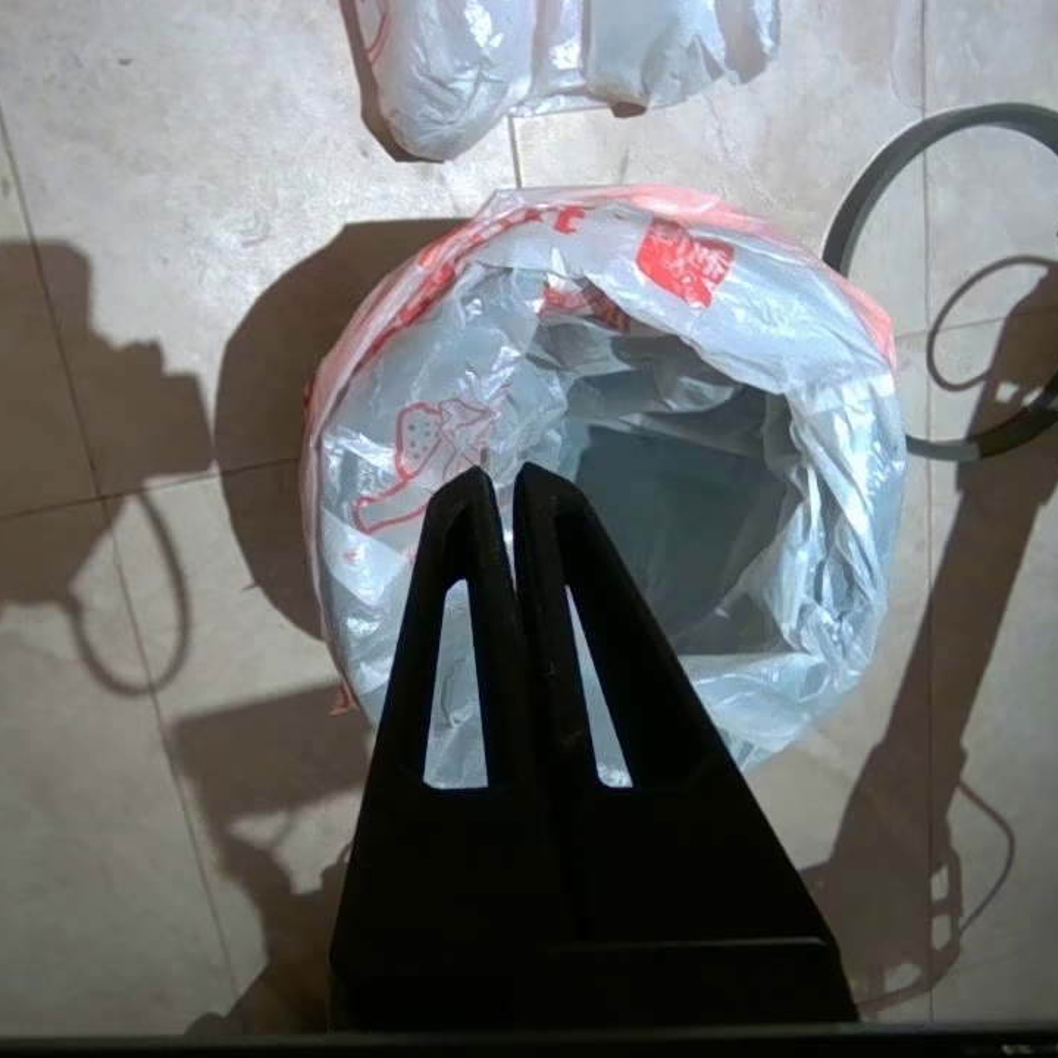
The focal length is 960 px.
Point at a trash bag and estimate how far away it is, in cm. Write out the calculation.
Location: (473, 60)
Edges: (373, 80), (747, 80)
Span in pixels = 747 - 373 = 374 px
Actual span ≈ 21.3 cm
Distance = focal length * actual span / span in pixels = 960 * 21.3 / 374 = 54.7 cm
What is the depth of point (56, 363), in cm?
61.2
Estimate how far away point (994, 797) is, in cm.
86.3
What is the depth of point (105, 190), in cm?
59.2
